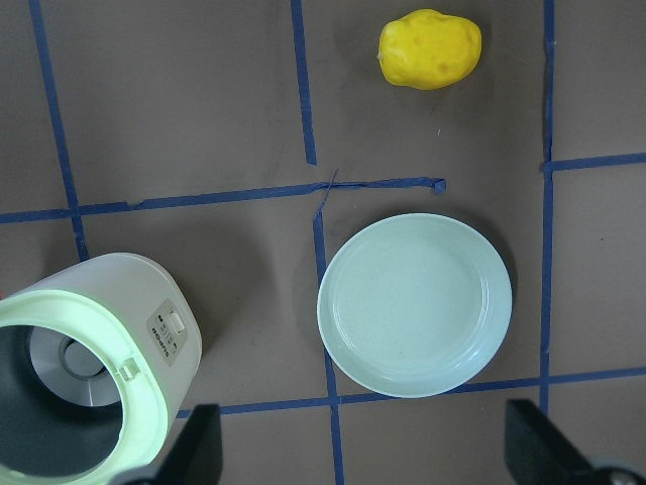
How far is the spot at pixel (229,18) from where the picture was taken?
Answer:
43.5 cm.
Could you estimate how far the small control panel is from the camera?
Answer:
39.7 cm.
